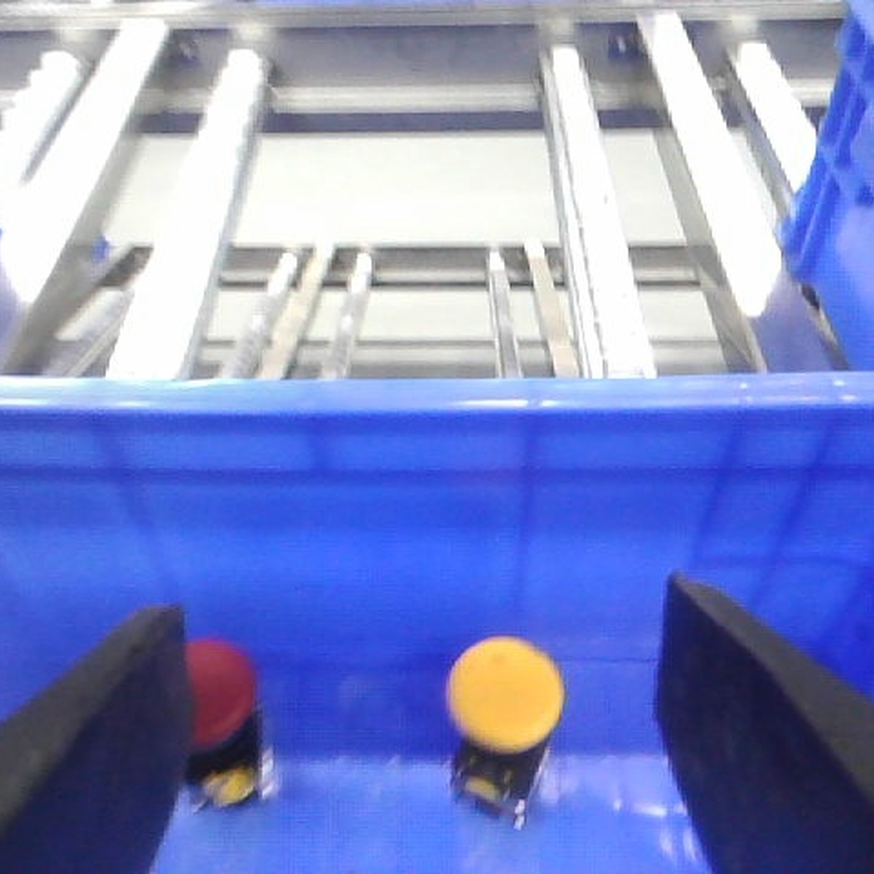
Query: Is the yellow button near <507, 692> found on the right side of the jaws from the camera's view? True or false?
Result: True.
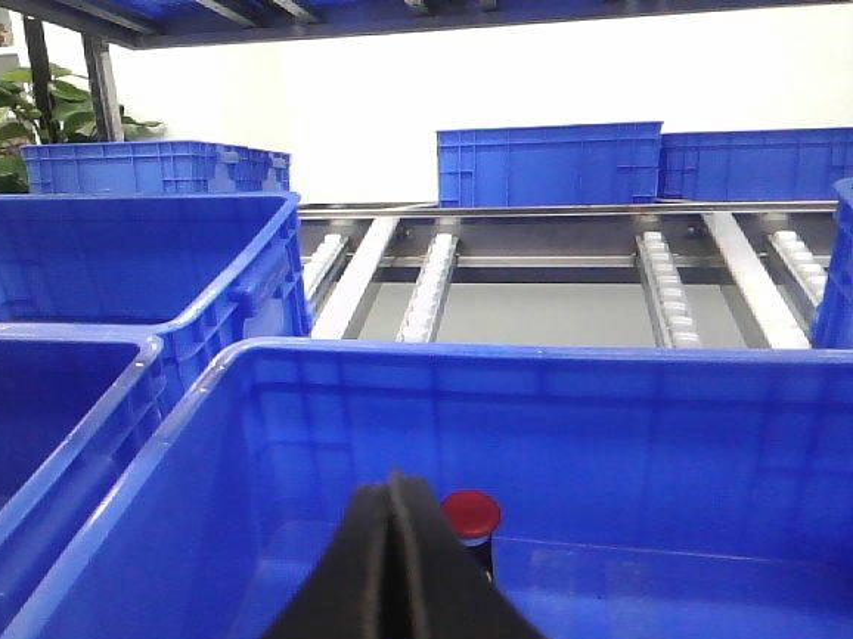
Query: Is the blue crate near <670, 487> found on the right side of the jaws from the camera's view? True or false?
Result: True.
